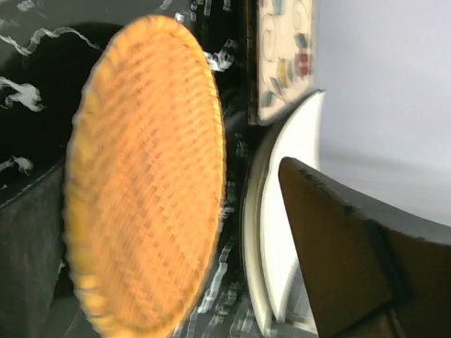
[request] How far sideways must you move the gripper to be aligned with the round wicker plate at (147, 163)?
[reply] Left: 0.8 inches.
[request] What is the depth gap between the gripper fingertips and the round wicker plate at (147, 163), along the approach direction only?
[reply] 1.1 inches.
